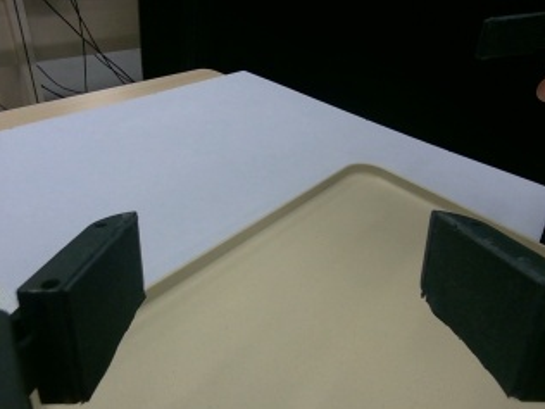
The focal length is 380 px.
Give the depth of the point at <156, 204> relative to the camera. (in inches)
13.8 inches
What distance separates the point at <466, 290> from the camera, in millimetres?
76 millimetres
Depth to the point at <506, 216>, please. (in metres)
0.397 metres
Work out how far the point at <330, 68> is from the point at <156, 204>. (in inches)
32.5 inches
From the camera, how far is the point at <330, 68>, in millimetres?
1036 millimetres
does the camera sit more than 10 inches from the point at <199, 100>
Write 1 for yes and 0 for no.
1
